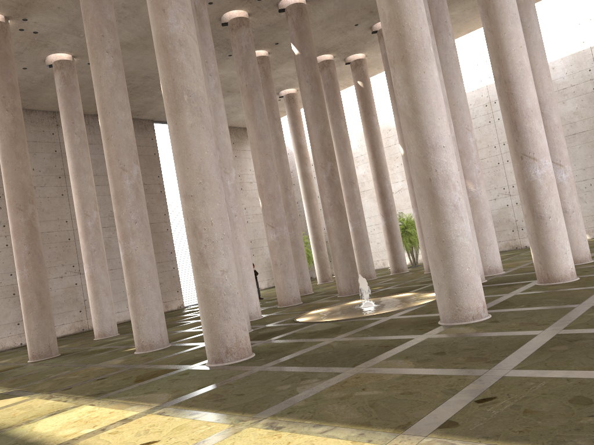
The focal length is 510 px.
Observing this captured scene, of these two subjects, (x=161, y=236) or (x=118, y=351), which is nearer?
(x=118, y=351)

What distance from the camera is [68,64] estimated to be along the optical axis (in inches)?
748

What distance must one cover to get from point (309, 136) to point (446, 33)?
5.43 metres

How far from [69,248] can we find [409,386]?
2180 cm

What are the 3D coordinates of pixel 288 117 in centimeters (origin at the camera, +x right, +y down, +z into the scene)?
(-45, -563, 2765)

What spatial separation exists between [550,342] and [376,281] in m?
15.0

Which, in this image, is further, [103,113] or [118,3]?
[118,3]

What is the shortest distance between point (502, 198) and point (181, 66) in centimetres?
2031

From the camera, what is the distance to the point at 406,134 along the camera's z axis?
899cm

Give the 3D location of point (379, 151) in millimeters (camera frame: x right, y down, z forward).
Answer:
(3840, -3324, 24064)

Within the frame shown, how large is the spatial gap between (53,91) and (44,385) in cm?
1586

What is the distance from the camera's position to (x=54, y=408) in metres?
7.78

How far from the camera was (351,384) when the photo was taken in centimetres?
603

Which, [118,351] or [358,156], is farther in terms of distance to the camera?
[358,156]

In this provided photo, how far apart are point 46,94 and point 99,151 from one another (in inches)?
164

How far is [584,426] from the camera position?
3722 mm

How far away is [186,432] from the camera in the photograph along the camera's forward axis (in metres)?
5.33

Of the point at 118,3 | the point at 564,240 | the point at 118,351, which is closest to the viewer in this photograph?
the point at 564,240

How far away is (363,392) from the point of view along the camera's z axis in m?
5.60

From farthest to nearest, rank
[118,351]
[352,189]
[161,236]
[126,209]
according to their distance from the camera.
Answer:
[161,236] > [352,189] > [118,351] > [126,209]

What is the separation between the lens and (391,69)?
9.13m

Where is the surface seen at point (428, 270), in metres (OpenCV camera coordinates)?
(5.29, 1.95, 20.73)

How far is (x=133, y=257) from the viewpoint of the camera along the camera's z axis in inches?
489
